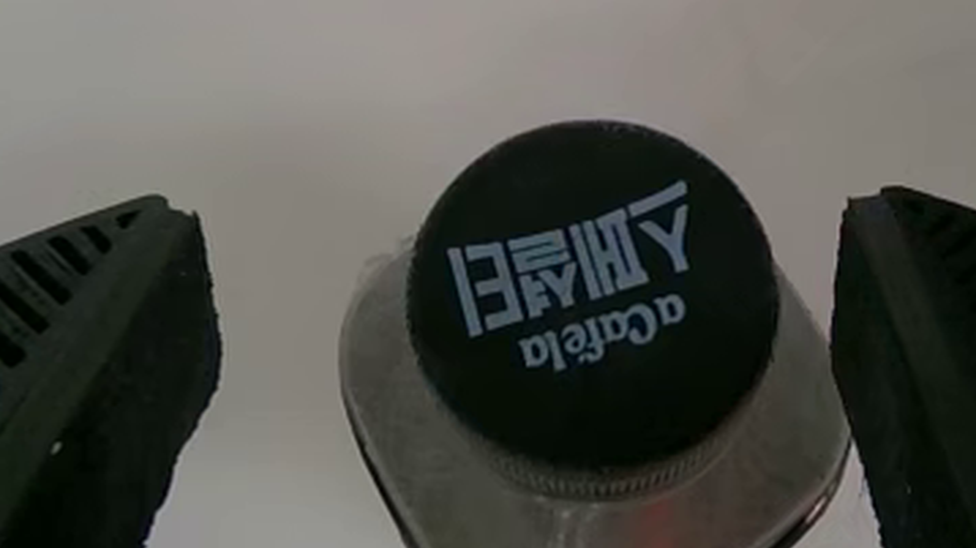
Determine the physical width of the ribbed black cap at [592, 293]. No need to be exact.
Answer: 4 centimeters
